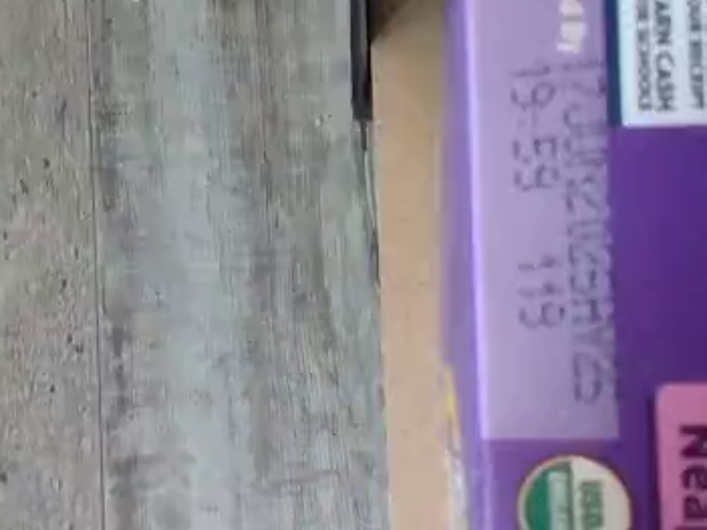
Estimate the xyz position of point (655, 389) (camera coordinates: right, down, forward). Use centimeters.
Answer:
(2.7, 1.1, 10.7)

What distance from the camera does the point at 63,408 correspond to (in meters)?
0.381

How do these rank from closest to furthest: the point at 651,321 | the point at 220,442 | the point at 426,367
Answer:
the point at 651,321 < the point at 426,367 < the point at 220,442

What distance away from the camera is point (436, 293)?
30.7cm

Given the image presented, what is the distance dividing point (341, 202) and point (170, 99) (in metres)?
0.064

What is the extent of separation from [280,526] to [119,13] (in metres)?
0.171

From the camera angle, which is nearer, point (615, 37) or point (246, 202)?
point (615, 37)

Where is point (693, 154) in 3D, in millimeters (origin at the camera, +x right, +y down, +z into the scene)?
(30, -10, 108)

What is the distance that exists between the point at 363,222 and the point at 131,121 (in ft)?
0.266

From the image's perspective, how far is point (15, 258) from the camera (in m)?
0.384

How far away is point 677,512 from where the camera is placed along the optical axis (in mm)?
107

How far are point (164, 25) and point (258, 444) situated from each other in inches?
5.40

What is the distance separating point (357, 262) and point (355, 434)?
54 millimetres

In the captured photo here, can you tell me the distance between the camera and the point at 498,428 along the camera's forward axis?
0.109 m

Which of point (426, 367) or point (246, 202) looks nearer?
point (426, 367)

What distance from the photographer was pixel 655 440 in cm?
10.7

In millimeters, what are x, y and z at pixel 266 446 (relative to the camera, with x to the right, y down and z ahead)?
(-27, 57, 381)

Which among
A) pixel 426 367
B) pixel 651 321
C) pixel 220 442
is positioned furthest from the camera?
pixel 220 442

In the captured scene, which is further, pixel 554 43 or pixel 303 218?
pixel 303 218

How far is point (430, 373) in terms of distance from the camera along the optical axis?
1.008ft

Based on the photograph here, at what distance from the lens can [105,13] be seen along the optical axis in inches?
15.33

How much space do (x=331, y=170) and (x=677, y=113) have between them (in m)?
0.281

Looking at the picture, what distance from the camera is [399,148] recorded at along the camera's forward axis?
1.024ft
